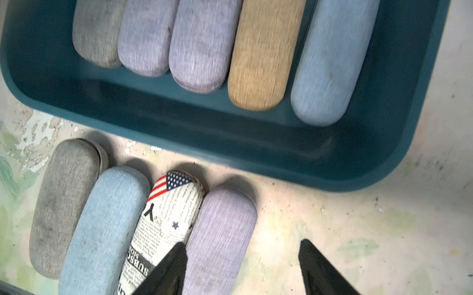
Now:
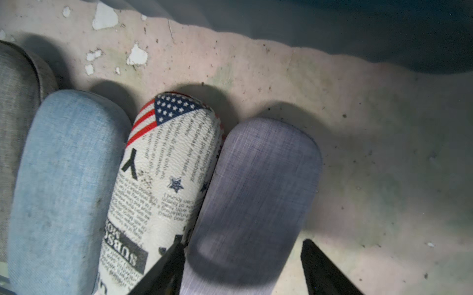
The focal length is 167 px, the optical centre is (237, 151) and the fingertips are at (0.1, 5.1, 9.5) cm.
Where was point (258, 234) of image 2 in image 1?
[219, 254]
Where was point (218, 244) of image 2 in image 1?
[197, 260]
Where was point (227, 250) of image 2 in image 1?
[201, 264]
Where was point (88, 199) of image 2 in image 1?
[122, 232]
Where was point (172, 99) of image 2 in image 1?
[176, 176]
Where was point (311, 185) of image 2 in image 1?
[249, 225]
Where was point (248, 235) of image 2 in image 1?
[214, 254]
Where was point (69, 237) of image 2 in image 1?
[107, 257]
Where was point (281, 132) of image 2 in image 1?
[232, 197]
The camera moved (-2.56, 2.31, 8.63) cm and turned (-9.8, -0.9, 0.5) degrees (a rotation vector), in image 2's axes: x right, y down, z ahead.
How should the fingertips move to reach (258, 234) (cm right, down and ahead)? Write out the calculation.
Same point in image 1: (219, 254)
Lens distortion: small
Without the rotation = (219, 254) rotated by (9.8, 0.9, -0.5) degrees = (224, 218)
Shift in x = 224 - 258 = -34 px
Pixels from centre = 224 - 237 = -13 px
Depth = (focal length × move right - pixels from centre × move ahead) / shift = (167 × (-2.56) - (-13) × 8.63) / (-34) = (-427.52 - (-112.19)) / (-34) = -315.33 / (-34) = 9.3 cm
Right of the camera ≈ 1.1 cm
Down from the camera ≈ 4.3 cm
From the fingertips = (right, down, depth) - fingertips = (1.1, 4.3, 9.3) - (0.1, 5.1, 9.5) = (1.0, -0.8, -0.2) cm
Between the fingers? yes
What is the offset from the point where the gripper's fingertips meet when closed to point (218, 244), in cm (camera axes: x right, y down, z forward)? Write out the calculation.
Same point in image 1: (197, 260)
Lens distortion: small, but non-square pixels can throw off triangulation
Depth ≈ 9.2 cm
Right of the camera ≈ -1.1 cm
Down from the camera ≈ 4.8 cm
From the fingertips = (right, down, depth) - fingertips = (-1.1, 4.8, 9.2) - (0.1, 5.1, 9.5) = (-1.2, -0.3, -0.3) cm
Between the fingers? yes
